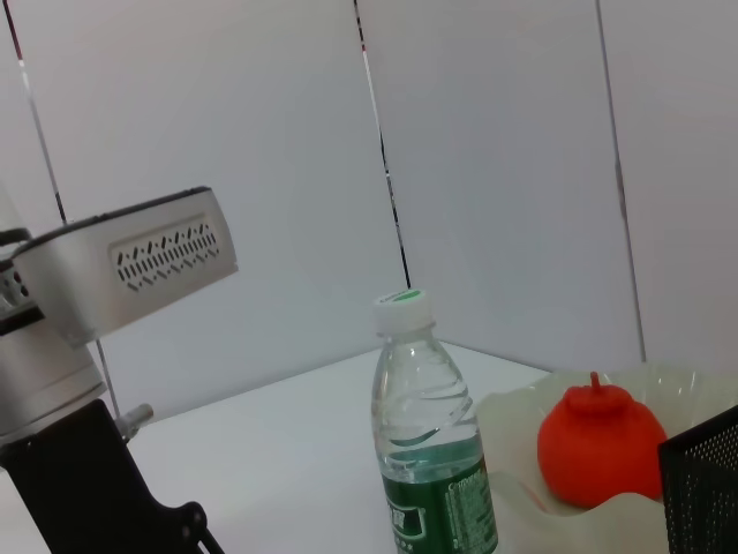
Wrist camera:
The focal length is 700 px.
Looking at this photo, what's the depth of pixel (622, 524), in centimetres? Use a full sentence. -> Pixel (622, 524) lies at roughly 36.8 centimetres from the camera.
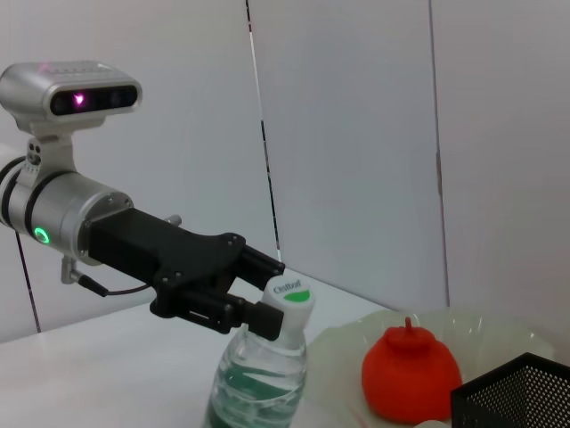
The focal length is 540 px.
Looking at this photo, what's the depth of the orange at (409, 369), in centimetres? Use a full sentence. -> The orange at (409, 369) lies at roughly 45.6 centimetres from the camera.
